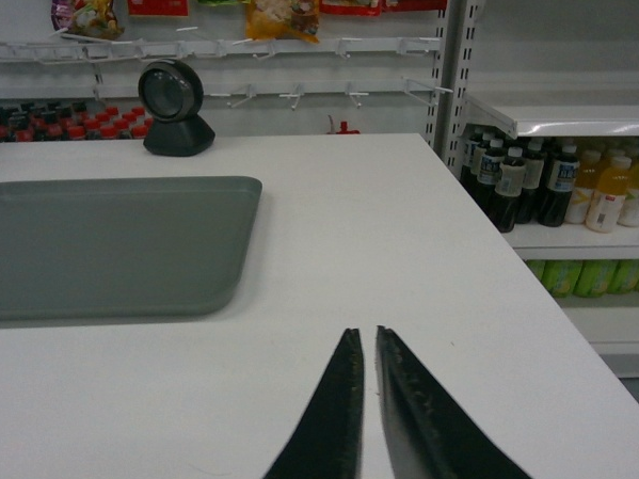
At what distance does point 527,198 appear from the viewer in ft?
3.524

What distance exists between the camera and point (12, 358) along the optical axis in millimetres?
296

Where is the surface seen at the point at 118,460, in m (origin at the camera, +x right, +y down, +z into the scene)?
(-0.108, 0.119, 0.229)

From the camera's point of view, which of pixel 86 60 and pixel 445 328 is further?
pixel 86 60

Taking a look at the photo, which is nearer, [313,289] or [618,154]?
[313,289]

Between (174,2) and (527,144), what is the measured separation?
35.95 inches

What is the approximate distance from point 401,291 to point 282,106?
0.928 meters

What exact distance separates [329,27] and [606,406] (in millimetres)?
1043

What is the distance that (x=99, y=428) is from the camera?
0.809ft

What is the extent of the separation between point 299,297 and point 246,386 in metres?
0.098

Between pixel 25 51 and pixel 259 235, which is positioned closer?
pixel 259 235

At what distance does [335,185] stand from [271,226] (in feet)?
0.452

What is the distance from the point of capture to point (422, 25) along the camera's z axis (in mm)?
1084

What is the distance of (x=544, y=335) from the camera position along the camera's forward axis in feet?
1.008

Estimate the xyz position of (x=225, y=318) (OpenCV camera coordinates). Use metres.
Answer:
(-0.072, 0.061, 0.329)

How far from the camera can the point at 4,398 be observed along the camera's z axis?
0.876 feet

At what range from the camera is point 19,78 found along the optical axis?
1.117m

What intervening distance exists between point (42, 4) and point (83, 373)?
111.4 cm

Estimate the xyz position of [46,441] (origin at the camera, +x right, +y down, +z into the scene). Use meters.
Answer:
(-0.154, 0.114, 0.240)

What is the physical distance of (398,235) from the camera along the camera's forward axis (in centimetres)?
44.3

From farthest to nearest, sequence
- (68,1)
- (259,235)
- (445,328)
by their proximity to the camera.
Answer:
1. (68,1)
2. (259,235)
3. (445,328)

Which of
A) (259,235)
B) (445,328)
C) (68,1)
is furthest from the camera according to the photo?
(68,1)

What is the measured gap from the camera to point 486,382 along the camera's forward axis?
0.887ft
